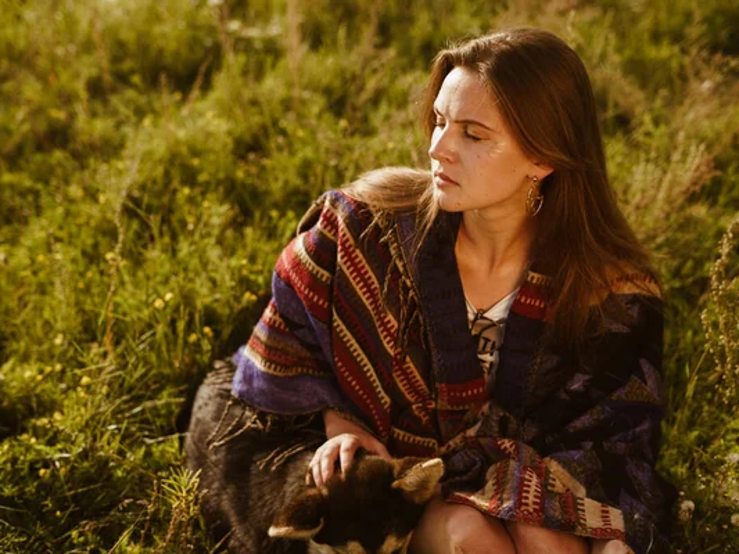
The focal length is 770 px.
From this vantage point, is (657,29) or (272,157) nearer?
(272,157)

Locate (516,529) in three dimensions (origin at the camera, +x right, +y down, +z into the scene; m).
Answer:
(0.48, 0.83, 2.52)

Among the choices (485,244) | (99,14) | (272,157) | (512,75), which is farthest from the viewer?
(99,14)

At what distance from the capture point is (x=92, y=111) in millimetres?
4848

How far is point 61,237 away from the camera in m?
3.93

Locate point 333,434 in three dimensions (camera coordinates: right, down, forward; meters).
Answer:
(-0.13, 0.57, 2.80)

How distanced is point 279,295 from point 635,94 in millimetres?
2812

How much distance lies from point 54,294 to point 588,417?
2.41 m

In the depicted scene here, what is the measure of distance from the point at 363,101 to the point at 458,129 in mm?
2244

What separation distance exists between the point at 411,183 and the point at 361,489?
3.70ft

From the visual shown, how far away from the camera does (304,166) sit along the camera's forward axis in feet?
13.7

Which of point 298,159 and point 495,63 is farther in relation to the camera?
point 298,159

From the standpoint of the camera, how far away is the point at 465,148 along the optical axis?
2485 mm

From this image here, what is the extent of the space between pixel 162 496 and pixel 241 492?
0.96 ft

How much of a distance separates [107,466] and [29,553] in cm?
41

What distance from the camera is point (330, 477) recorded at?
2420 millimetres

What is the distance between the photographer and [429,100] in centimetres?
275

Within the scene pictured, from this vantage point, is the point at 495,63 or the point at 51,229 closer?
the point at 495,63

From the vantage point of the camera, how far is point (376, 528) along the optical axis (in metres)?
2.34

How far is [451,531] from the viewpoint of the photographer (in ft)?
8.15

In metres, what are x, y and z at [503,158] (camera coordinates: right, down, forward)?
(0.43, -0.38, 2.49)

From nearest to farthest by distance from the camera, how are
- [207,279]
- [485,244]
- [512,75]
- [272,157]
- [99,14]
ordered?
[512,75]
[485,244]
[207,279]
[272,157]
[99,14]

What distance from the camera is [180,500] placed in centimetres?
250
